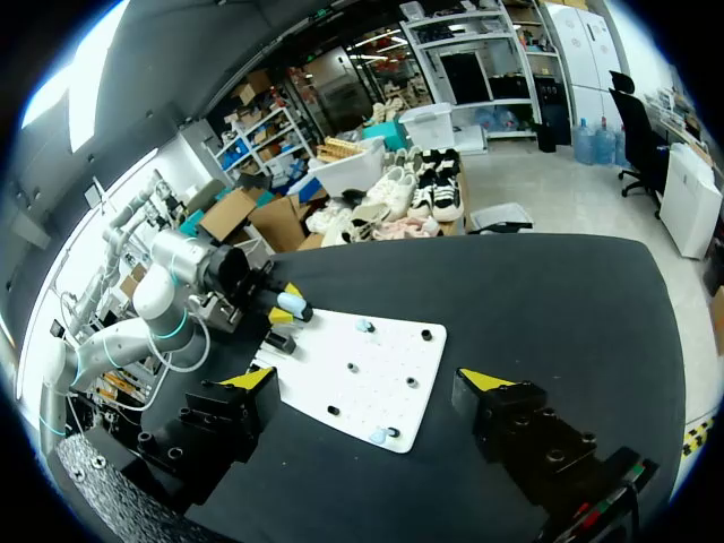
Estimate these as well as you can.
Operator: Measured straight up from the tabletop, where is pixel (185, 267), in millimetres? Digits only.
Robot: 185
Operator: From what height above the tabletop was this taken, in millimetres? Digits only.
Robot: 265
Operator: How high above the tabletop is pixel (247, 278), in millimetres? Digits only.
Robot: 100
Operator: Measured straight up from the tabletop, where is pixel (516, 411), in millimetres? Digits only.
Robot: 183
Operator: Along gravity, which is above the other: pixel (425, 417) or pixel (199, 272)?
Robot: pixel (199, 272)
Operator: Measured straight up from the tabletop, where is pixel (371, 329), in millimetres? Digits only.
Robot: 16
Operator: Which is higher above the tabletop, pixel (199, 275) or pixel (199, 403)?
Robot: pixel (199, 403)
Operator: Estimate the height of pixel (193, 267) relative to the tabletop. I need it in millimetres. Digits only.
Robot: 176
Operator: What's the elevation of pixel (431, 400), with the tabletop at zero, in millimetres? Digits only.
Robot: 0
